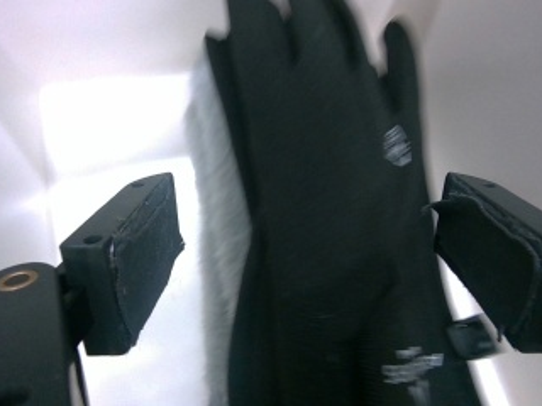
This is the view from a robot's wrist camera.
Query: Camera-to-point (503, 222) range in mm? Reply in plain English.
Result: About 79 millimeters from the camera.
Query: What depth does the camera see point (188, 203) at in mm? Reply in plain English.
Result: Somewhere near 200 millimeters.
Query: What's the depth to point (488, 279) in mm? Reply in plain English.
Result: 85 millimeters, roughly.
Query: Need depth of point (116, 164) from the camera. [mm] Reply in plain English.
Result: Its depth is about 201 millimeters.
